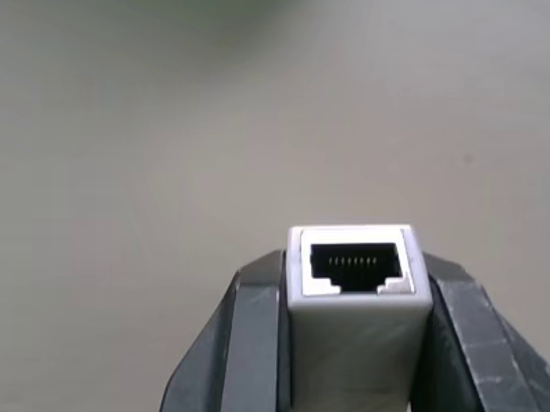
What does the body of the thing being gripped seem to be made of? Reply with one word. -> Plastic
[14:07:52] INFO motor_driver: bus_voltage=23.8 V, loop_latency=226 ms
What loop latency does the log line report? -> The log line reports a loop latency of 226 ms.
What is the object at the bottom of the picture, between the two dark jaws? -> A white Ethernet coupler or adapter
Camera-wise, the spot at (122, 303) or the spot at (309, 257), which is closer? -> the spot at (309, 257)
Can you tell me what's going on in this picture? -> A dark gripper is holding a white block with a network socket facing up, in front of a plain, blurry greyish-beige background.
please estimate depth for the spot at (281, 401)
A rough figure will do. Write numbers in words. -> six centimetres
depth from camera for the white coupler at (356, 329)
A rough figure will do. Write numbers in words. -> eight centimetres
